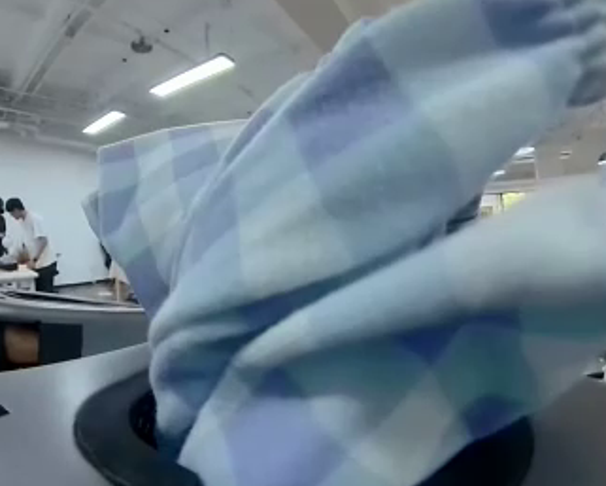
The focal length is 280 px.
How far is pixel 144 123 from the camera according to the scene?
536.2cm

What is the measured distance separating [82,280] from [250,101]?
4764 millimetres

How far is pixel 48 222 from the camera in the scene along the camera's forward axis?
13.514ft

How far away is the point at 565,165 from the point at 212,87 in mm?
7397

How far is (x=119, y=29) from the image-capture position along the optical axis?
240.6 cm

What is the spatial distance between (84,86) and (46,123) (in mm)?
1024

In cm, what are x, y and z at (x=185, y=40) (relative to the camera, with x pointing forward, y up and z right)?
(289.4, 251.7, -152.4)

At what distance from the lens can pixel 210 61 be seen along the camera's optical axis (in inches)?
88.27

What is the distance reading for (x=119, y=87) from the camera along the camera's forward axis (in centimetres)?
378.4

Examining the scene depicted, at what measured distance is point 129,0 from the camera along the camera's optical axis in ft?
6.510

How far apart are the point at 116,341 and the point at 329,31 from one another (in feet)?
4.559

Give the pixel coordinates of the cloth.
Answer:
[414, 252]

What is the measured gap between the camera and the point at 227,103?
498.7cm

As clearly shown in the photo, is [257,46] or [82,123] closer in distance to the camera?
[257,46]

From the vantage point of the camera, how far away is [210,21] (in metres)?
2.595

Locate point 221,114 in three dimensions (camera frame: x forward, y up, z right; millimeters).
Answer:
(5477, 2674, -1743)
